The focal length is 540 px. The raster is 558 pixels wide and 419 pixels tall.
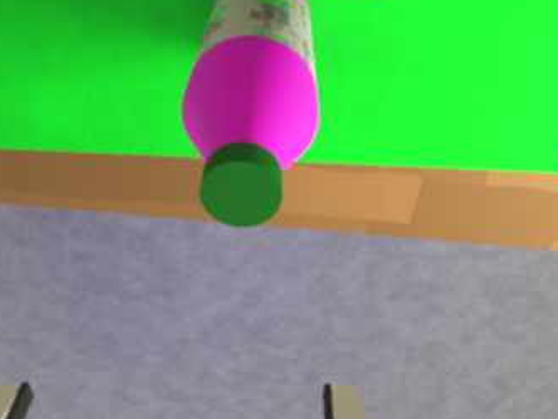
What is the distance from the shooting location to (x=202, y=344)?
178.7 cm

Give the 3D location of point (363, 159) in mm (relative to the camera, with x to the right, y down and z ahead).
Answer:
(66, -40, 412)

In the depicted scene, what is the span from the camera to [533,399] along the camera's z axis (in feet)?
6.434

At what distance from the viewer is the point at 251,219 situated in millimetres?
202

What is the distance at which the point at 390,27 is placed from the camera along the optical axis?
0.346 m

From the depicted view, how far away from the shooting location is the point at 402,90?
37.4 centimetres

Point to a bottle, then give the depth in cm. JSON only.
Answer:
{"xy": [251, 96], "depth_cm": 21.0}

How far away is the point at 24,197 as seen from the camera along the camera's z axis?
443mm

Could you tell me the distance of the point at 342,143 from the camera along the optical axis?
40.3 centimetres

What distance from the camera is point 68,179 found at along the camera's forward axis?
16.94 inches
